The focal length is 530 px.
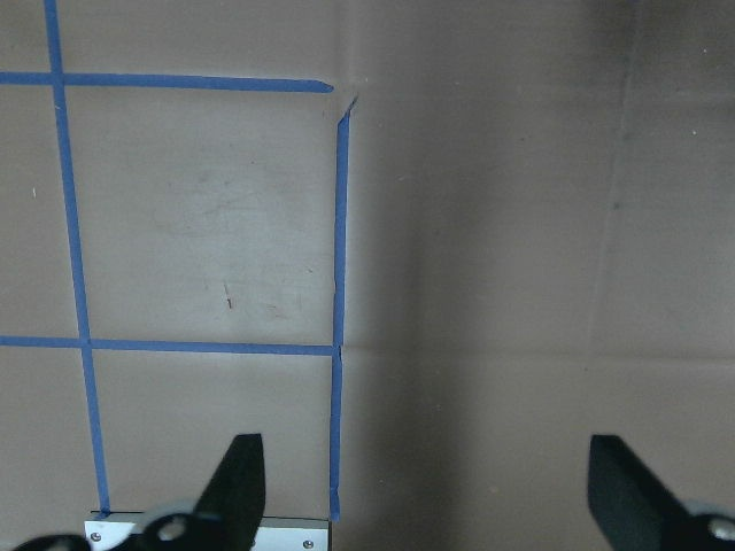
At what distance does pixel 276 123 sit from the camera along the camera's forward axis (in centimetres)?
45.2

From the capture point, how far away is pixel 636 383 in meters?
0.514

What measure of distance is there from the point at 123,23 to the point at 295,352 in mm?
316

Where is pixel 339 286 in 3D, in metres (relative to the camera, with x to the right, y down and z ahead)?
(-0.029, 0.008, 0.489)

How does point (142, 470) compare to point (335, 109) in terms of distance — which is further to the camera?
point (142, 470)

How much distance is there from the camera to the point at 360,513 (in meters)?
0.550

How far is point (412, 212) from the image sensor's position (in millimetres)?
472

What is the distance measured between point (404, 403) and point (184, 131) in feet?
1.049

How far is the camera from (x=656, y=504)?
0.366 ft

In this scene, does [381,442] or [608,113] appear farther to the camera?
[381,442]

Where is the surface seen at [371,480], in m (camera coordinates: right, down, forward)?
(0.001, 0.206, 0.540)

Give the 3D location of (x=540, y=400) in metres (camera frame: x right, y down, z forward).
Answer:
(0.165, 0.119, 0.518)

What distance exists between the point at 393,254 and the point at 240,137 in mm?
167

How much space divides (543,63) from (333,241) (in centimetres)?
23.2

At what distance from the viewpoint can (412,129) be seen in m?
0.454

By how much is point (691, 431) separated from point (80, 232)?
612mm

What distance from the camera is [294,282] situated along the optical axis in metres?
0.488

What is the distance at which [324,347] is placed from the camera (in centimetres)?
50.4

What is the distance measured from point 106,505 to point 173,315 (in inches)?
8.87

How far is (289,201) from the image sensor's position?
1.539ft
